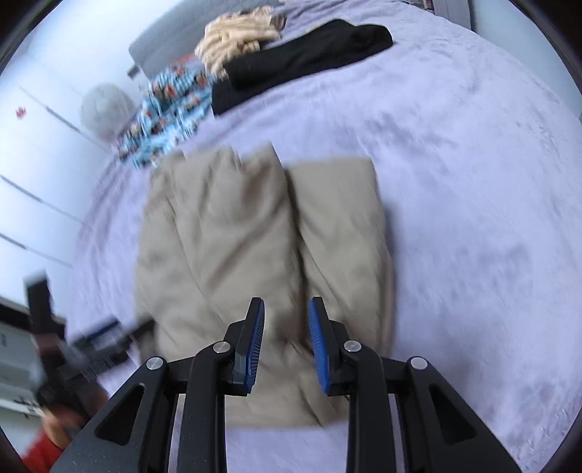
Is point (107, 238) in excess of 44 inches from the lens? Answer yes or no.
No
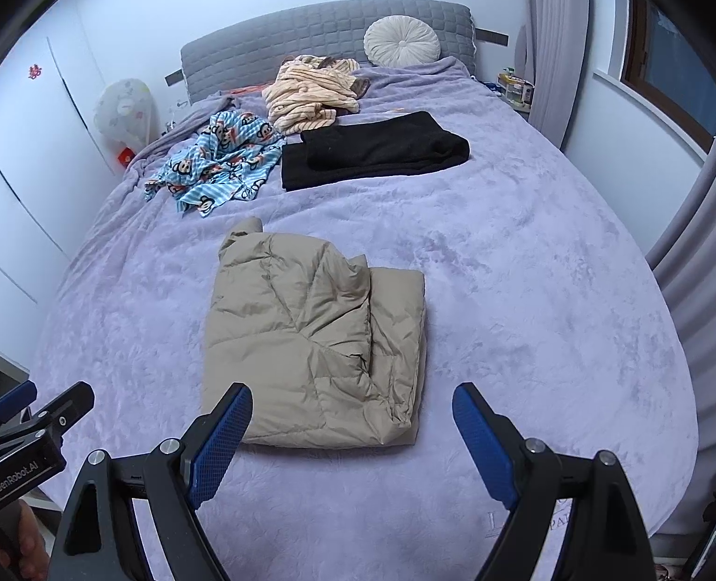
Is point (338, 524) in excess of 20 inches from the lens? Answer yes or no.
No
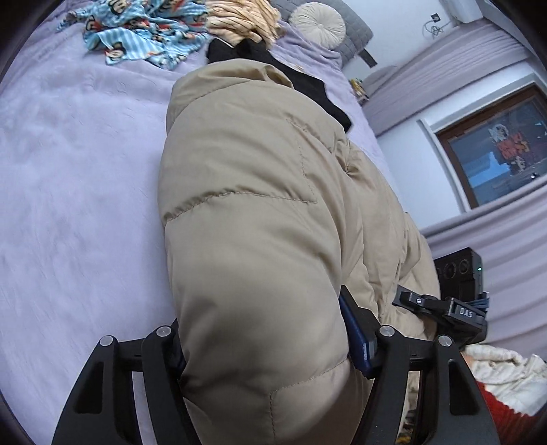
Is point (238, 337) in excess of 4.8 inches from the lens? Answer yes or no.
No
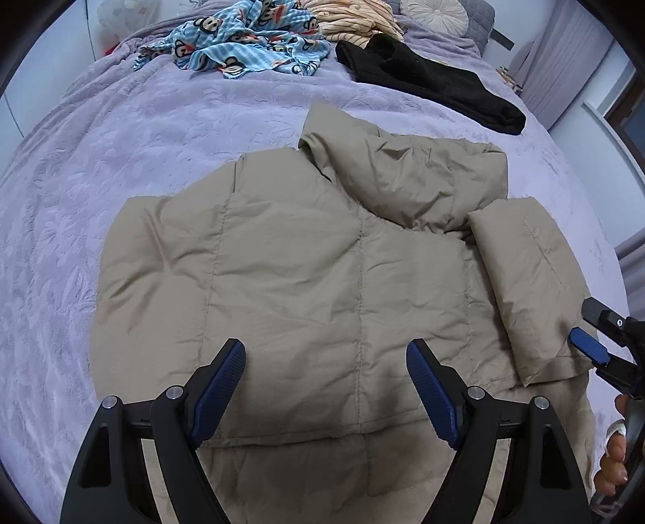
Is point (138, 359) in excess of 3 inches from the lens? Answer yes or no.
Yes
